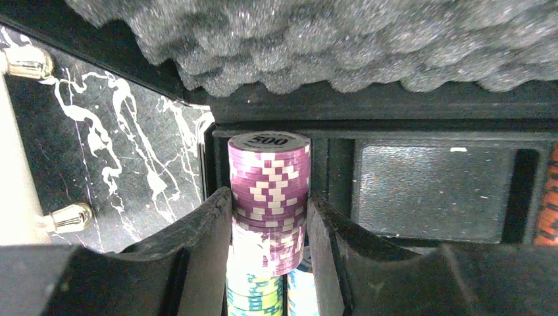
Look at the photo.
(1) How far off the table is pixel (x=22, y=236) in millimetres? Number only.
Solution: 68
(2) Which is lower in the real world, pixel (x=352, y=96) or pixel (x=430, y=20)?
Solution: pixel (x=352, y=96)
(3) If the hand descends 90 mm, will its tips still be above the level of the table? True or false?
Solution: False
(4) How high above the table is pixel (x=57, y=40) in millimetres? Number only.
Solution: 123
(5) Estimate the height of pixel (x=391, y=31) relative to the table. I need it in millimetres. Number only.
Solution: 88
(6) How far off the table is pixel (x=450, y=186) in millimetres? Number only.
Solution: 0
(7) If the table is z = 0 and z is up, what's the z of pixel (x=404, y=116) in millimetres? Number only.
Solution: 30
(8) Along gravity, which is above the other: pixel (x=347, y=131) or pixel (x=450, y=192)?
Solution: pixel (x=347, y=131)
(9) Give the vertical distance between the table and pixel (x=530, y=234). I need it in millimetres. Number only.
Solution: 17
